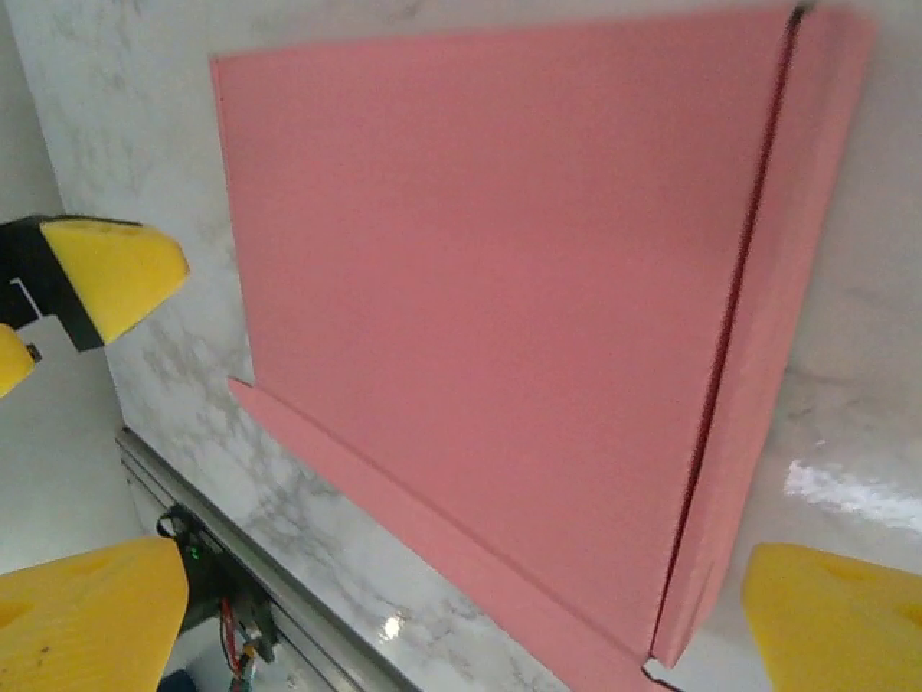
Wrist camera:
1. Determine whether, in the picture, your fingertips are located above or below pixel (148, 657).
above
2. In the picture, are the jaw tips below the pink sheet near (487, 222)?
yes
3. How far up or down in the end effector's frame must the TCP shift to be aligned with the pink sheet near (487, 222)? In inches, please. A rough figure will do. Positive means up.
2
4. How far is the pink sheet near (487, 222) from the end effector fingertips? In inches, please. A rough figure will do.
3
